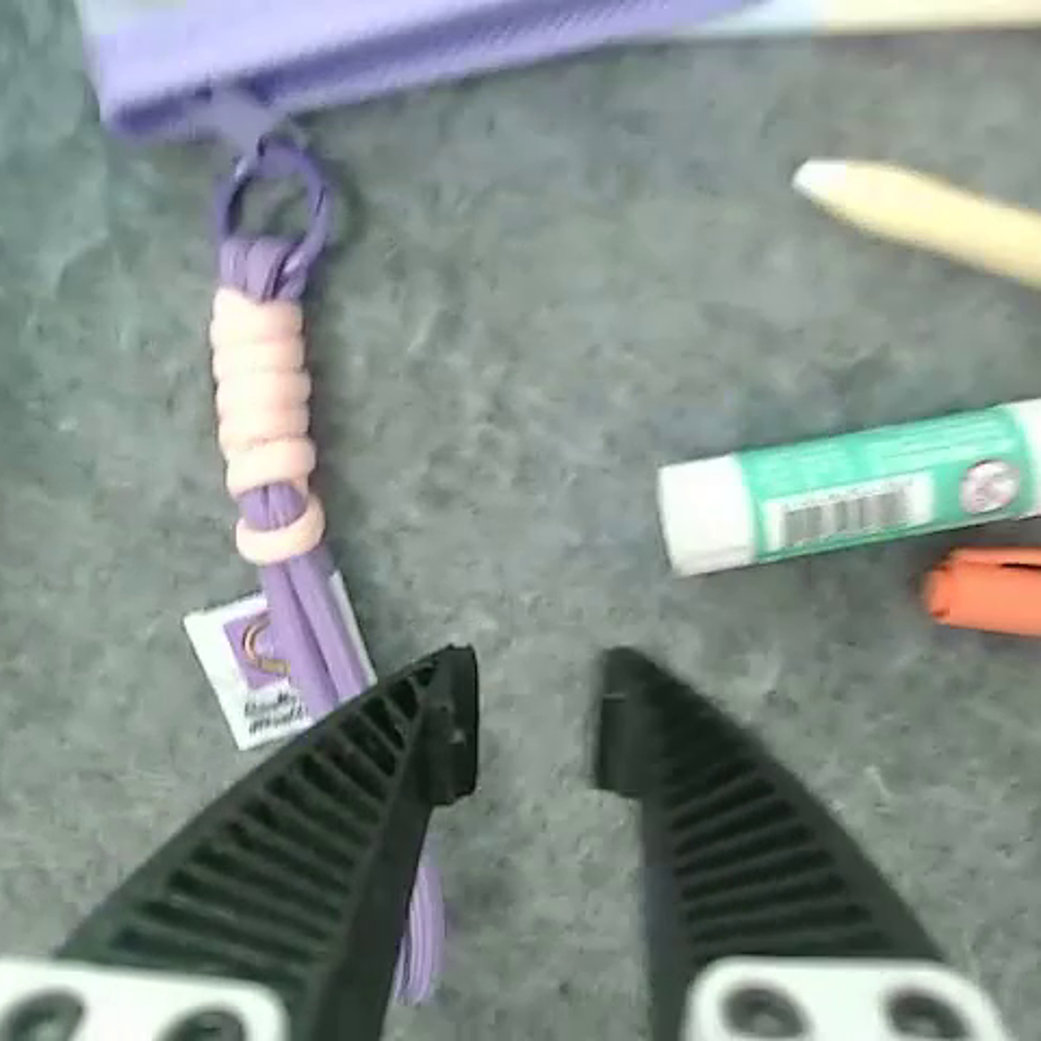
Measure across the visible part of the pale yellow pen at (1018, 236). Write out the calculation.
Actual size ~ 1.1 cm
Opposite edges: (1006, 275), (1028, 210)
Size in pixels = sqrt((1028 - 1006)**2 + (275 - 210)**2) = 69 px
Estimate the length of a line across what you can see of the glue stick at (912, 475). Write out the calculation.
Actual size ~ 1.9 cm
Opposite edges: (904, 425), (923, 534)
Size in pixels = sqrt((923 - 904)**2 + (534 - 425)**2) = 111 px
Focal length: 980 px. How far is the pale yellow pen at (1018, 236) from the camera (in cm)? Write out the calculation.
Depth = focal length * actual size / size in pixels = 980 * 1.1 / 69 = 15.6 cm
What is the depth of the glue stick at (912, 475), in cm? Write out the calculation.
Depth = focal length * actual size / size in pixels = 980 * 1.9 / 111 = 16.8 cm
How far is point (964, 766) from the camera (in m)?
0.196
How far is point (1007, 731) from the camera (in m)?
0.195
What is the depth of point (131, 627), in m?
0.193
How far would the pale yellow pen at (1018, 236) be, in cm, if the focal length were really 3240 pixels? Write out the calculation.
Depth = focal length * actual size / size in pixels = 3240 * 1.1 / 69 = 51.7 cm
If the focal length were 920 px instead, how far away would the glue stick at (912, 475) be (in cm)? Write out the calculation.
Depth = focal length * actual size / size in pixels = 920 * 1.9 / 111 = 15.7 cm
